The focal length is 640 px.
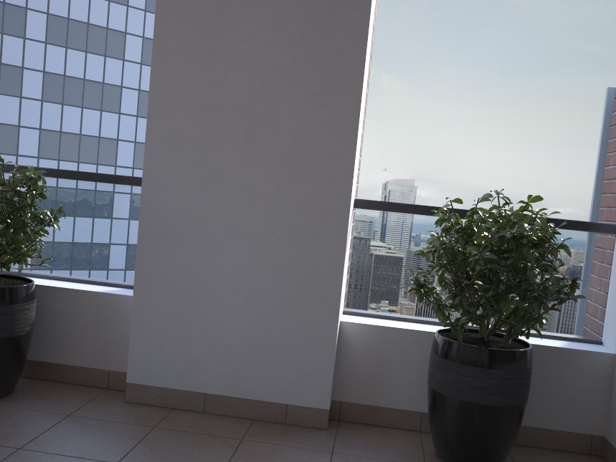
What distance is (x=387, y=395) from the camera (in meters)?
3.09

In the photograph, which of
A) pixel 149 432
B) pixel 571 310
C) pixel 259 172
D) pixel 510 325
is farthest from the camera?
pixel 571 310

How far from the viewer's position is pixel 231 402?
3.03 m

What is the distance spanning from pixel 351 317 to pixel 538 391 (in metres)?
0.96

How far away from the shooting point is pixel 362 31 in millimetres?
2887

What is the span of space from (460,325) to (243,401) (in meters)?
1.10

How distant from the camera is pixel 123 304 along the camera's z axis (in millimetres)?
3233

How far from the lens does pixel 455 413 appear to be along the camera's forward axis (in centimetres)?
263

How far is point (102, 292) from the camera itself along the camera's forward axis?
324cm

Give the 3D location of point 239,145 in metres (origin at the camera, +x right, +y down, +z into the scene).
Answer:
(-0.32, -0.40, 2.98)

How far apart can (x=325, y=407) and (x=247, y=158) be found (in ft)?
4.03

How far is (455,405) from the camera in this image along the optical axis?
263 centimetres

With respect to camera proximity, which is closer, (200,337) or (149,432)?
(149,432)

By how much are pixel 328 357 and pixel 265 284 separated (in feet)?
1.49

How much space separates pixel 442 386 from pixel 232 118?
1.53 metres

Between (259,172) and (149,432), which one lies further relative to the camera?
(259,172)

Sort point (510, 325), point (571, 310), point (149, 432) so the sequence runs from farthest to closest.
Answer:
point (571, 310), point (149, 432), point (510, 325)

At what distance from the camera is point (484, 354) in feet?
8.47

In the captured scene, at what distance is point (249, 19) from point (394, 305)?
1.56 metres

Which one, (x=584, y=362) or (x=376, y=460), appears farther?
(x=584, y=362)

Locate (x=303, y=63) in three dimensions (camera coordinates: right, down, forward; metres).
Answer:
(-0.02, -0.77, 2.92)

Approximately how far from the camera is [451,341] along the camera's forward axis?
2663 millimetres

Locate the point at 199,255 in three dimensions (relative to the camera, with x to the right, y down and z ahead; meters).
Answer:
(-0.51, 0.12, 3.02)
